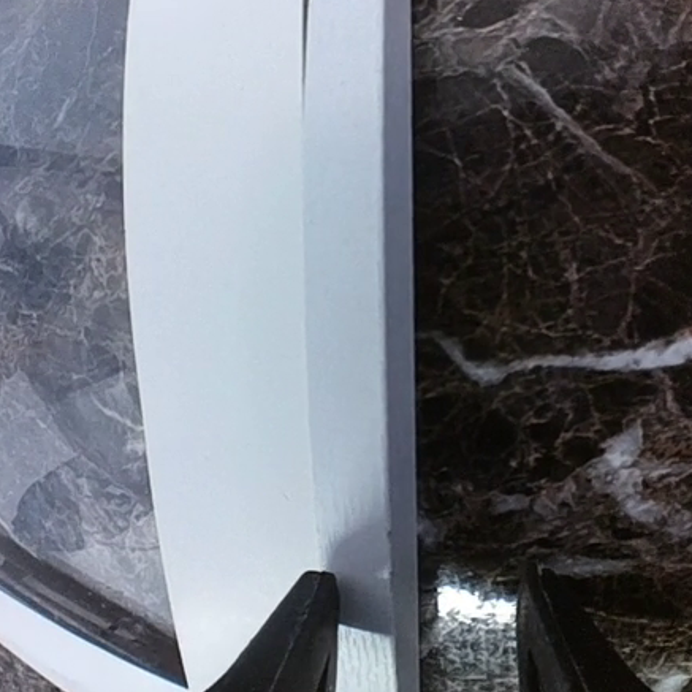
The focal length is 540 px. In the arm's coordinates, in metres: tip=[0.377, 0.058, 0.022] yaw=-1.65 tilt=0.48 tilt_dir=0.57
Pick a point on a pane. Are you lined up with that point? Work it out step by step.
Pane: pixel (40, 467)
Spot straight below the gripper: (444, 567)
Error right in the image ≈ -0.140 m
Error up in the image ≈ -0.001 m
Image right, in the arm's axes = (cos(yaw), sin(yaw)) = (cos(-1.65), sin(-1.65)) = (-0.079, -0.997)
Image up, in the arm's axes = (-sin(yaw), cos(yaw)) = (0.997, -0.079)
Move = error right * image right + error up * image up = -0.140 * (-0.079, -0.997) + (-0.001) * (0.997, -0.079) = (0.010, 0.140) m
New position = tip + move = (0.377, 0.058) + (0.010, 0.140) = (0.387, 0.198) m
Length of the move = sqrt(0.010^2 + 0.140^2) = 0.140 m
Lined up (within 0.02 m)? 0.140 >= 0.02, so no
